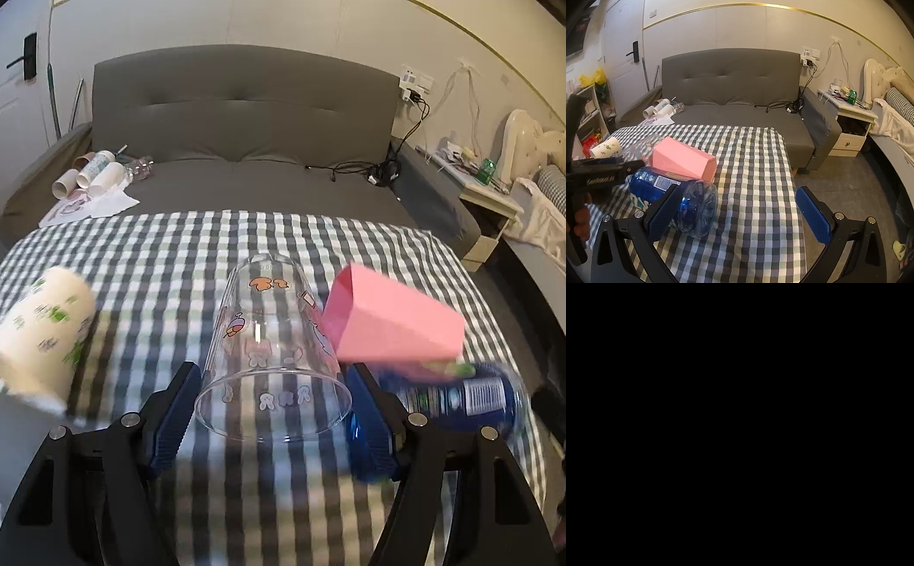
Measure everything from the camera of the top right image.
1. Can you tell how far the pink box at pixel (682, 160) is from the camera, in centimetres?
About 18.2 centimetres.
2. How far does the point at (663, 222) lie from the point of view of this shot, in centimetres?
6.6 centimetres or so.
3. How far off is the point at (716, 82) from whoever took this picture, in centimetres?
About 97.2 centimetres from the camera.
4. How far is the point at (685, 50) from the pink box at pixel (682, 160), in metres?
Best guess: 1.180 metres.
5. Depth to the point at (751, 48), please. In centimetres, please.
About 85.9 centimetres from the camera.
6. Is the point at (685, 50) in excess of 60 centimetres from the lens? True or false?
true
